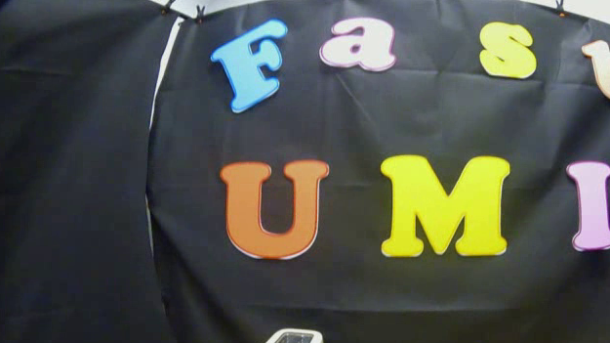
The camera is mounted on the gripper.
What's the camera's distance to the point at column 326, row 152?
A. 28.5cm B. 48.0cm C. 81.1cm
C. 81.1cm
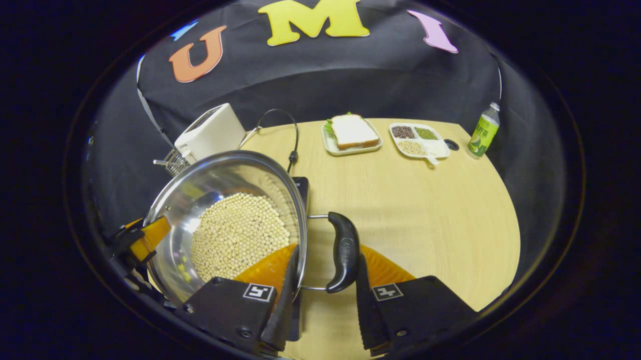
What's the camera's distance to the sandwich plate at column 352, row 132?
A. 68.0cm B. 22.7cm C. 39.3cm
C. 39.3cm
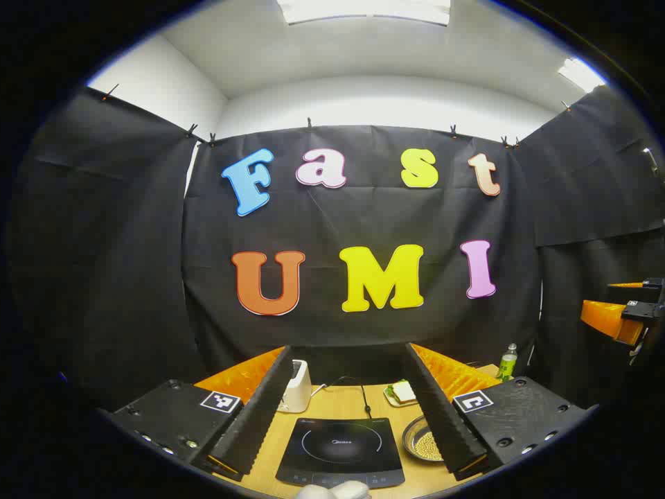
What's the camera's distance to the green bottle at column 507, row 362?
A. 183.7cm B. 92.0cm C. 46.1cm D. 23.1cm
C. 46.1cm
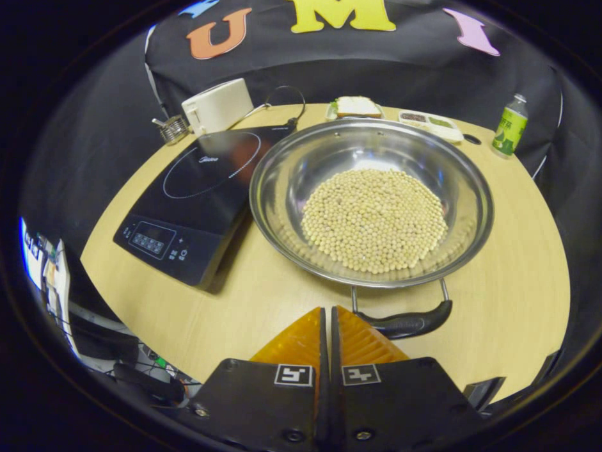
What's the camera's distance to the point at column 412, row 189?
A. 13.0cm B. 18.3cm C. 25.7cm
C. 25.7cm
